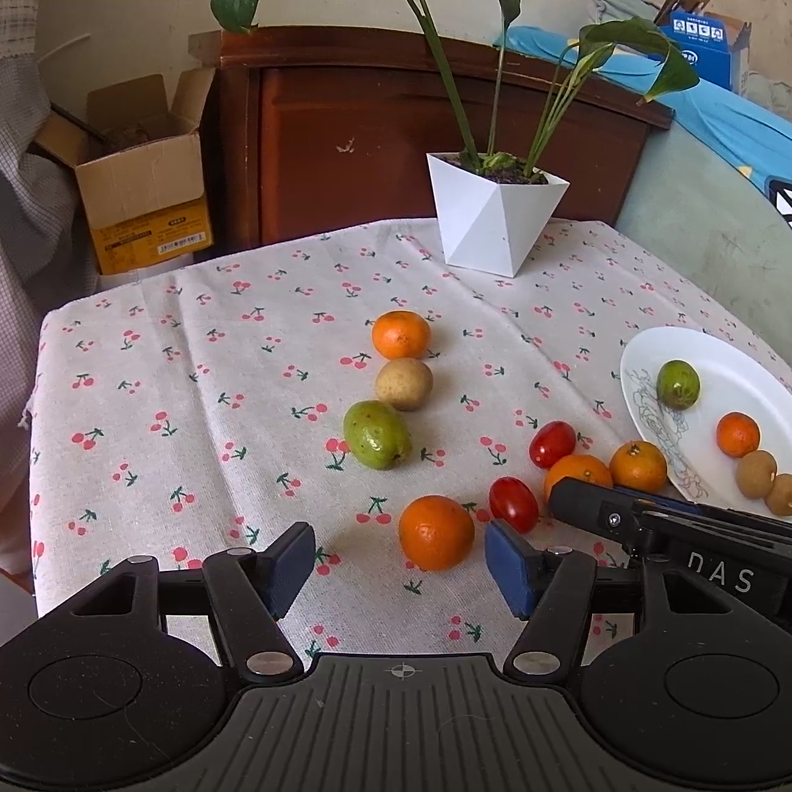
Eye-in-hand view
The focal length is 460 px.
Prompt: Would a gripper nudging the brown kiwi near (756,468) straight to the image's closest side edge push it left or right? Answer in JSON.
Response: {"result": "right"}

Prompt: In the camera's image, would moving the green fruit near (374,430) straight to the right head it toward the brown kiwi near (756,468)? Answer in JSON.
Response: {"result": "yes"}

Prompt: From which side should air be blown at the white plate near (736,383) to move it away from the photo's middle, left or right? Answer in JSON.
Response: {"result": "left"}

